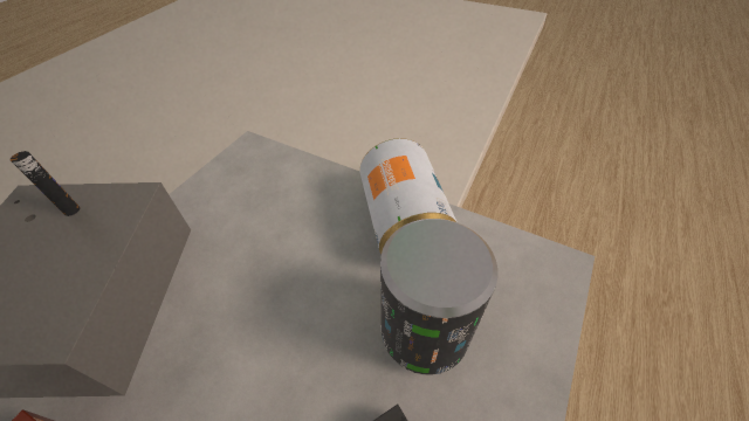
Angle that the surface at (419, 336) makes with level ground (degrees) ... 90
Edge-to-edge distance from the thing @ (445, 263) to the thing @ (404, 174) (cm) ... 2.6
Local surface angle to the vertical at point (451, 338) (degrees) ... 0
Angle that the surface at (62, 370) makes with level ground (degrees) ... 90
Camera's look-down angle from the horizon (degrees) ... 49
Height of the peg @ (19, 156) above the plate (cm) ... 6.1
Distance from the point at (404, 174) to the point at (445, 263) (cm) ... 12.6
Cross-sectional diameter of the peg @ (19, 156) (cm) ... 1.2
